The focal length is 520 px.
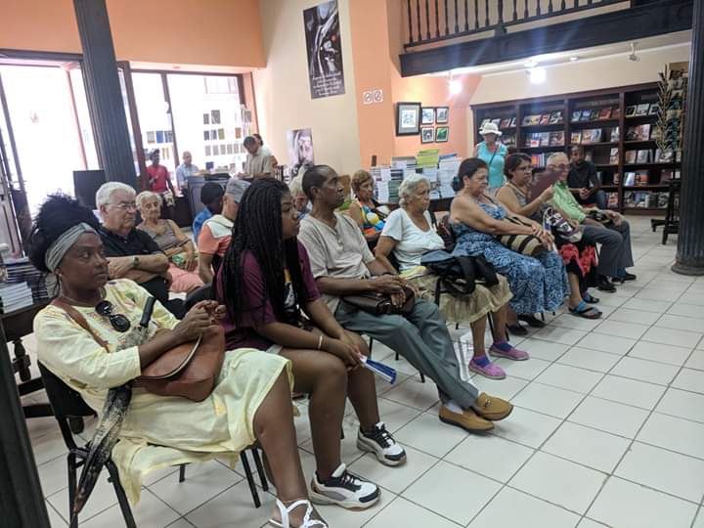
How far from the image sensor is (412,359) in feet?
7.90

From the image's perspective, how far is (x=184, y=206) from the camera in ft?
29.3

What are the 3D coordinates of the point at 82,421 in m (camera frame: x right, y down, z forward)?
(-1.44, 0.84, 2.75)

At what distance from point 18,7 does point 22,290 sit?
614cm

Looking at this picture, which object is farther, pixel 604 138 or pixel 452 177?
pixel 604 138

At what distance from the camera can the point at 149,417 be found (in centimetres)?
165

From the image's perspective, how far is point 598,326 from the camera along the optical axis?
3588 millimetres

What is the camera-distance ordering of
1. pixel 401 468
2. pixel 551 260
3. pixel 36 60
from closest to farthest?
pixel 401 468
pixel 551 260
pixel 36 60

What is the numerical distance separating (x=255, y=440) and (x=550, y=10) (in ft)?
21.0

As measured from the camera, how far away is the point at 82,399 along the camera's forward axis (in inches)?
65.7

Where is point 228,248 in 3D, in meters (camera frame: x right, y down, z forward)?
(-0.48, -0.06, 2.01)

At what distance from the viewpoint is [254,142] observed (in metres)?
7.82

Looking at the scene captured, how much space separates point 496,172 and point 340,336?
157 inches

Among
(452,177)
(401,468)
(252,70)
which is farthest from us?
(252,70)

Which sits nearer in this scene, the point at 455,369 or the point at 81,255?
the point at 81,255

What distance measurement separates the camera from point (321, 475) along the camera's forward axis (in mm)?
1970

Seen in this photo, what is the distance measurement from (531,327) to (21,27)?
290 inches

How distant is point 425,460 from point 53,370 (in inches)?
58.4

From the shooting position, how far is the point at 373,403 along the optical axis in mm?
2229

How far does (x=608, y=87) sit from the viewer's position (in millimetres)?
7512

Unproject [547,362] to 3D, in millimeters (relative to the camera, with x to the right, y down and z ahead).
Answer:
(1164, 587, 3074)

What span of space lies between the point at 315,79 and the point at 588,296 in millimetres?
6090

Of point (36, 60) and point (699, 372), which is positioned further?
point (36, 60)
